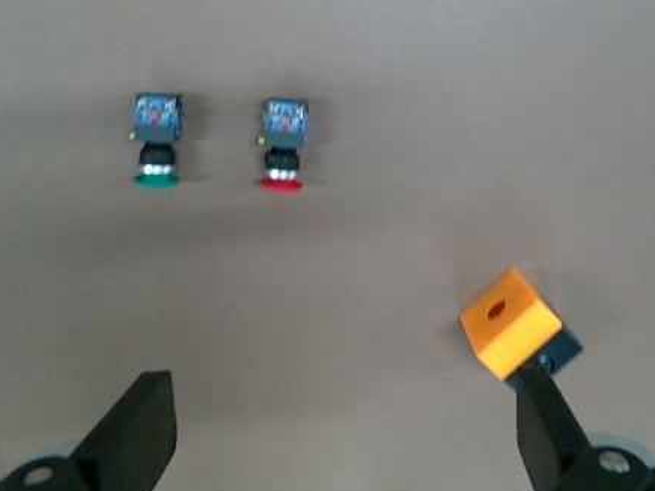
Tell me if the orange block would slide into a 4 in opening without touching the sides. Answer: Yes
